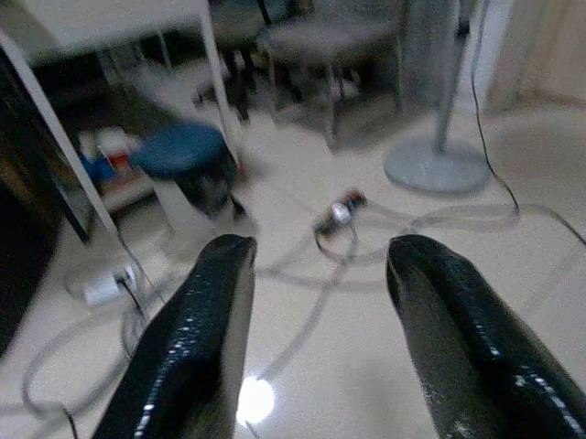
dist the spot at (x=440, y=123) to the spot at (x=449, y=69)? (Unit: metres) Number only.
0.169
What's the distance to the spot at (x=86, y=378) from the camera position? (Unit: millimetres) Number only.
865
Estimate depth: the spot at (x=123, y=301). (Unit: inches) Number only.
39.9
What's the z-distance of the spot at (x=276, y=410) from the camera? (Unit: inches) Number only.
30.7
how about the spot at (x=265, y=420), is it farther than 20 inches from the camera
Yes
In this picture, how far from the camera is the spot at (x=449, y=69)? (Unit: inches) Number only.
44.1
